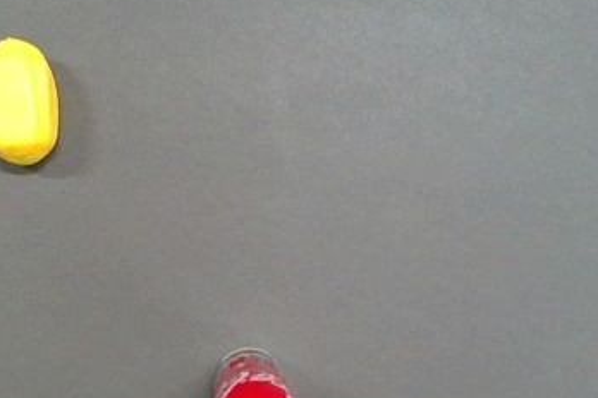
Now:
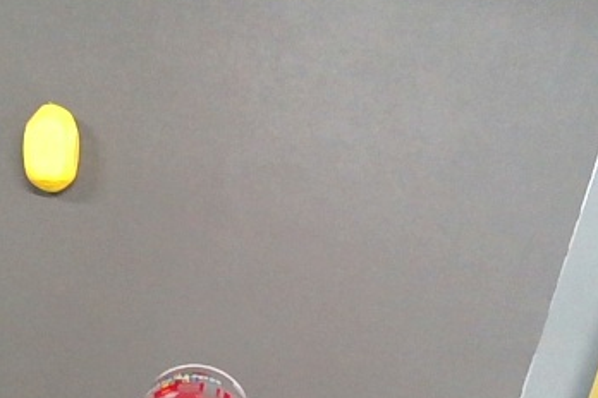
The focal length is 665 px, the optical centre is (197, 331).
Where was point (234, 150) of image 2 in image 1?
[276, 74]
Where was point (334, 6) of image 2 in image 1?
out of view
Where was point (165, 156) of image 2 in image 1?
[180, 96]
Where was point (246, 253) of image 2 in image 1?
[308, 220]
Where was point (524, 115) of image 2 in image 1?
out of view
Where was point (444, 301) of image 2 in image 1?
out of view
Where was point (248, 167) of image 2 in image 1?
[298, 97]
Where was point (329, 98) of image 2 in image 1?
out of view
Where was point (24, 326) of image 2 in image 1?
[13, 355]
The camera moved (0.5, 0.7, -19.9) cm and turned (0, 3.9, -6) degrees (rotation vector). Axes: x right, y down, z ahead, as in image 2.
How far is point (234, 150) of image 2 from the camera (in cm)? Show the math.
Same point in image 1: (276, 74)
Lens distortion: small
With the camera's turn undone = (276, 74) rotated by (0, -3.9, 6) degrees = (257, 83)
Shift in y = 83 - 150 = -67 px
Pixels from centre = 83 - 331 = -248 px
Depth = (focal length · move down - pixels from centre · move ahead) / shift = (665 · 0.7 - (-248) · (-19.9)) / (-67) = (465.5 - 4935.2) / (-67) = -4469.7 / (-67) = 66.7 cm
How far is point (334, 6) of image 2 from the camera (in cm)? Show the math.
Same point in image 1: out of view, so can't triangulate
Depth ≈ 64.9 cm
